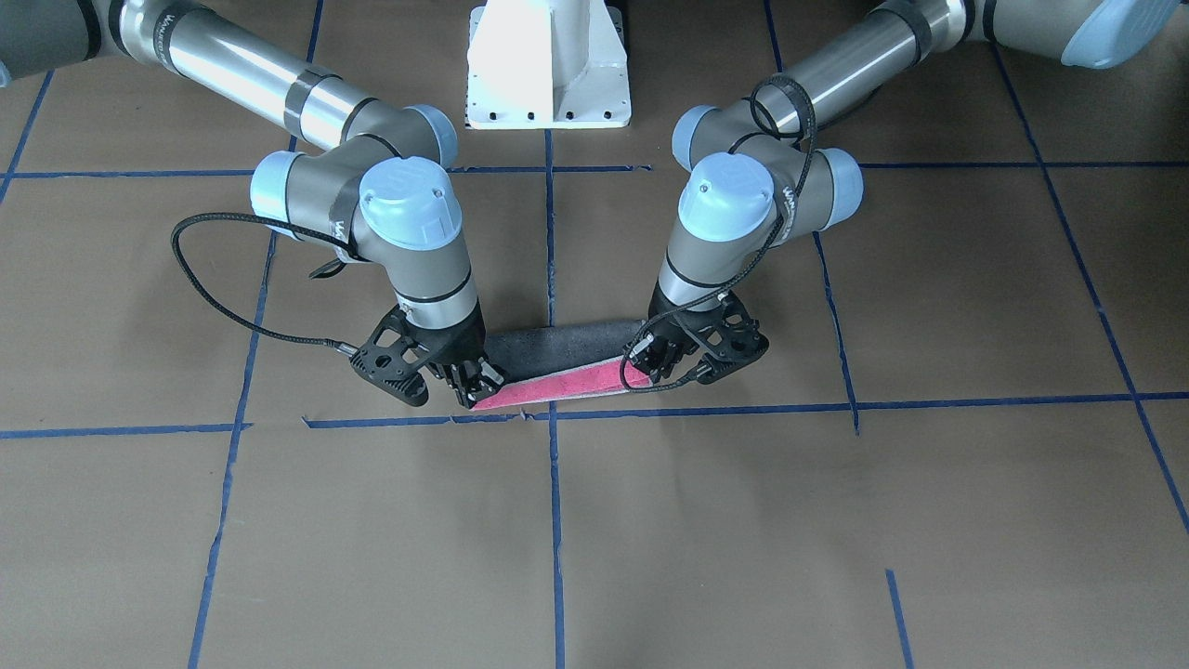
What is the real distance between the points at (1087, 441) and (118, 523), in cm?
122.2
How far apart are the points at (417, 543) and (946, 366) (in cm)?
73.6
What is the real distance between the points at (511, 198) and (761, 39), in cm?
54.8
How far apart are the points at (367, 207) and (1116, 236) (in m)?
1.098
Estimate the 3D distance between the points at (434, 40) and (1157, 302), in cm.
120.8
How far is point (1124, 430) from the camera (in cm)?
86.2
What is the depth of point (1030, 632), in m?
0.753
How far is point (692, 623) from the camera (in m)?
0.741
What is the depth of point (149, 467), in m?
0.785
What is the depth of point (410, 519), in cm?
77.7
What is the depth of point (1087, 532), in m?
0.805
